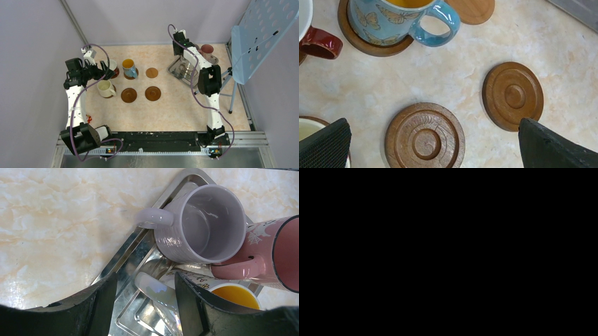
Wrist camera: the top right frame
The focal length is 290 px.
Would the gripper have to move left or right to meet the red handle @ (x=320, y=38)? left
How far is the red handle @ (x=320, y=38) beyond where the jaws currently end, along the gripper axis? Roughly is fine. 14 cm
